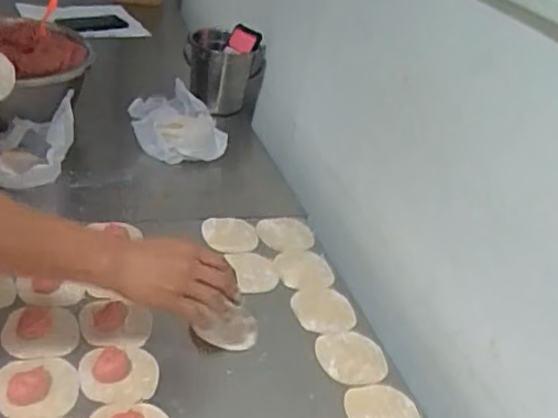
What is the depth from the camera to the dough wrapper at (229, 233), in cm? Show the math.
Edge pixels: (202, 236), (258, 236)
True size parallel to the image plane ~ 7.9 cm
Size in the image = 258 - 202 = 56 px
Focal length ~ 660 px
Distance from the camera = focal length * true size / size in the image = 660 * 7.9 / 56 = 93.1 cm
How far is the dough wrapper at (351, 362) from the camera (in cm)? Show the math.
Edge pixels: (316, 357), (386, 358)
True size parallel to the image plane ~ 8.0 cm
Size in the image = sqrt((386 - 316)**2 + (358 - 357)**2) = 70 px
Distance from the camera = focal length * true size / size in the image = 660 * 8.0 / 70 = 75.4 cm
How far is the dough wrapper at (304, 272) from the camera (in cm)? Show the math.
Edge pixels: (277, 271), (331, 267)
True size parallel to the image plane ~ 7.3 cm
Size in the image = sqrt((331 - 277)**2 + (271 - 267)**2) = 54 px
Distance from the camera = focal length * true size / size in the image = 660 * 7.3 / 54 = 89.2 cm
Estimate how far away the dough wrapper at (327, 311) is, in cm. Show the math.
Edge pixels: (292, 310), (354, 310)
True size parallel to the image plane ~ 7.8 cm
Size in the image = 354 - 292 = 62 px
Distance from the camera = focal length * true size / size in the image = 660 * 7.8 / 62 = 83.0 cm
